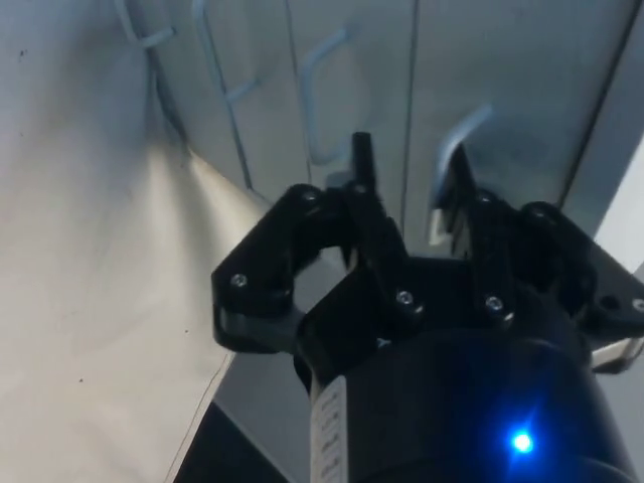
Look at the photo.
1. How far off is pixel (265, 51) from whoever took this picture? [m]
0.327 m from the camera.
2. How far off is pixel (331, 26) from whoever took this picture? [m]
0.271 m from the camera.
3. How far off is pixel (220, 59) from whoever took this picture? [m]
0.370 m from the camera.
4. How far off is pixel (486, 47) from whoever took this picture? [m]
0.214 m from the camera.
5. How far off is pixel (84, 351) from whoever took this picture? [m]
0.592 m from the camera.
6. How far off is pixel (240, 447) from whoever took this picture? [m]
1.635 m from the camera.
